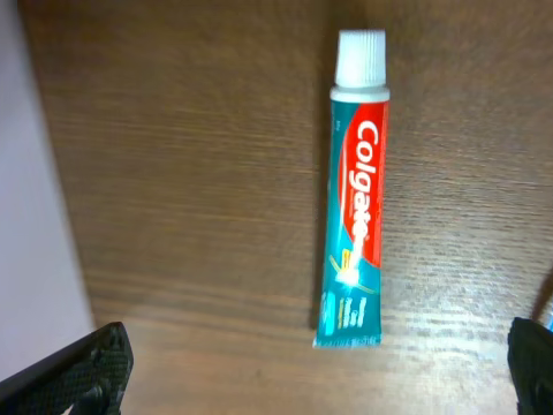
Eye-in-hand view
- true distance the spot at column 136, row 48 to the spot at column 23, row 36: 4.6 centimeters
- viewer distance to the spot at column 418, row 163: 15.5 centimeters
- distance from camera to the spot at column 464, row 326: 18.2 centimeters
